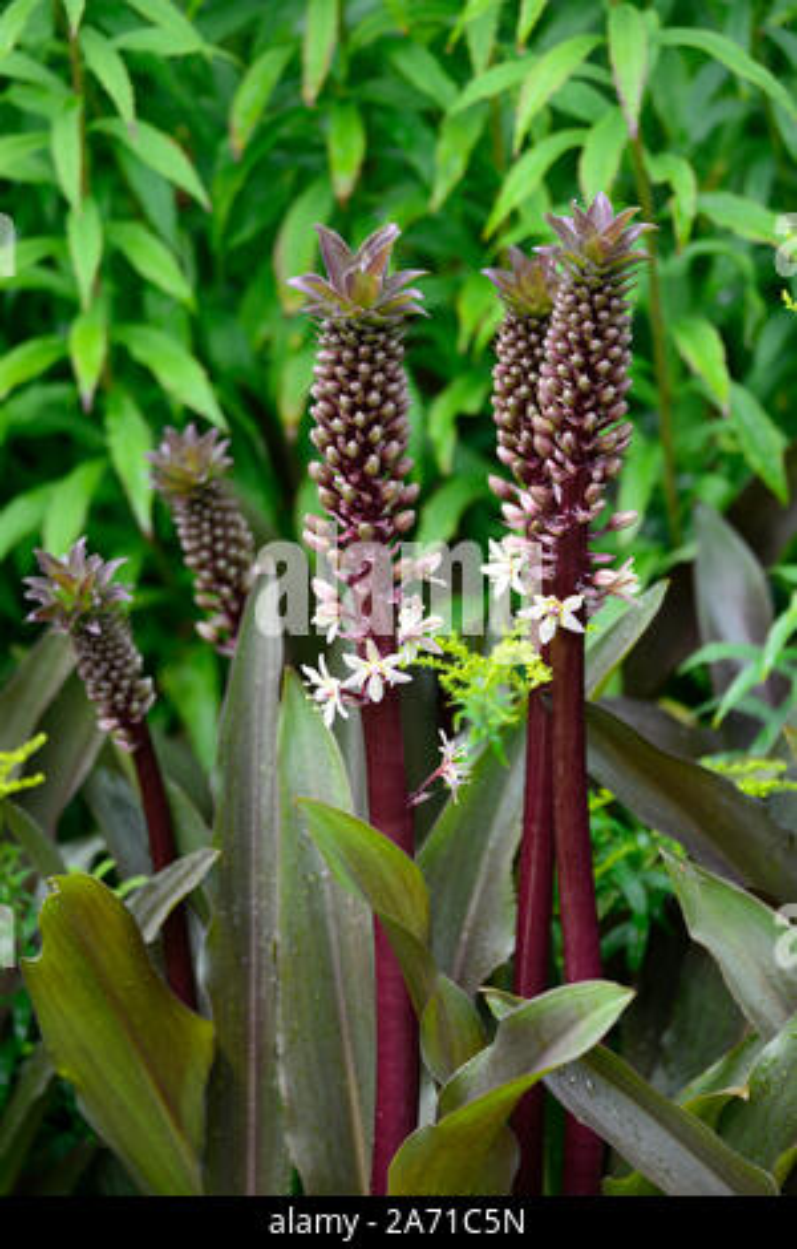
1. Depth estimate for the red-purple stem seen at (x=572, y=841), please. (Unit: feet) Number only.
4.3
2. How far does the flower head crown seen at (x=359, y=280) lie from the point of view of this shot (feet)? Number only.
4.0
3. Compute the depth of the green leaf seen at (x=245, y=920) in camera coordinates. (Unit: feet) Number only.
4.9
4. Using depth, how far is the green leaf seen at (x=245, y=920) from the dark purple flower bud cluster seen at (x=569, y=381) (feet)? Number only.
1.5
5. Work out how far the dark purple flower bud cluster seen at (x=569, y=381) is from the camera's viewpoint. (Unit: feet) Number only.
4.1
6. Is the strap-shaped dark leaf seen at (x=120, y=1035) less than 2.2 ft away from where the picture was taken? (Y/N)
N
7. What is the depth value of the surface at (x=700, y=1024) (feet)? Number only.
5.0
